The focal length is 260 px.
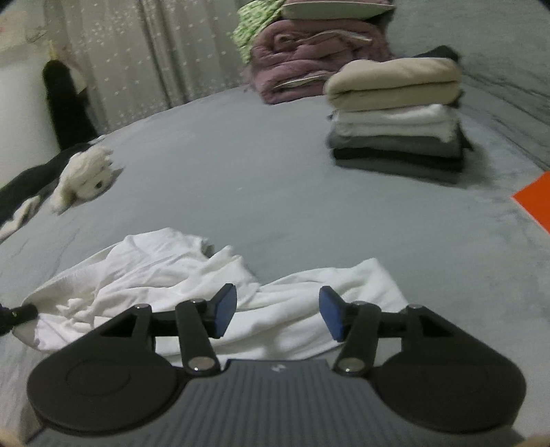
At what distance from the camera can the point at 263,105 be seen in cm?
78.8

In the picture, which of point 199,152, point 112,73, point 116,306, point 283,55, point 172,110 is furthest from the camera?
point 112,73

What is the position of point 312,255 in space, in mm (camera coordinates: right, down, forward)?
(35, 27, 254)

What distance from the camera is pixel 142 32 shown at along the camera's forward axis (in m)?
1.513

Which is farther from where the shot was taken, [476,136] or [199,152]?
[199,152]

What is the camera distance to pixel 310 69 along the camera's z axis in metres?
0.734

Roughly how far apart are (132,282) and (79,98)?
8.765ft

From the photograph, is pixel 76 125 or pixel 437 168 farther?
pixel 76 125

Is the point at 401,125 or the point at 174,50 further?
the point at 174,50

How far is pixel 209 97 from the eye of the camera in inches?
48.66

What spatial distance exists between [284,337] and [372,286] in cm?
7.4

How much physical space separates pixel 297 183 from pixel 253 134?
268mm

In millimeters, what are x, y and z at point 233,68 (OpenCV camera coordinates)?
(-390, -1423, 1925)

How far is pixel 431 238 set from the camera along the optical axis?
23.7 cm

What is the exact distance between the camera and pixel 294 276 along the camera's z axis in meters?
0.202

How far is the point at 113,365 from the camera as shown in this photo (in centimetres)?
4.8

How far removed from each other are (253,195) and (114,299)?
0.779ft

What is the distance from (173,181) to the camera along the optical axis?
464 millimetres

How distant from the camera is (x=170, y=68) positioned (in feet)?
5.848

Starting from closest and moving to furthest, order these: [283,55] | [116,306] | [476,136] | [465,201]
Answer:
[116,306] → [465,201] → [476,136] → [283,55]

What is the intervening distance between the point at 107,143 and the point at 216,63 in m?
1.365

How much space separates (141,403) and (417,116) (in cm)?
35.5

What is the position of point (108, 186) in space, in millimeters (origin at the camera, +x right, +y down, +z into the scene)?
(-435, -111, 550)
